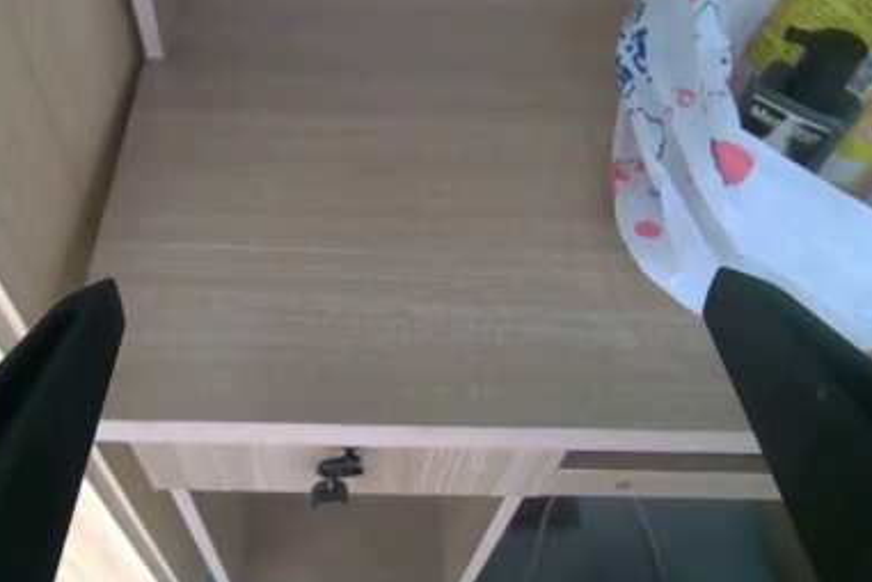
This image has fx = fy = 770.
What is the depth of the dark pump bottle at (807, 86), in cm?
43.5
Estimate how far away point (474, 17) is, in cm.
63.8
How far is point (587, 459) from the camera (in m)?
0.500
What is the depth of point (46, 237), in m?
0.470
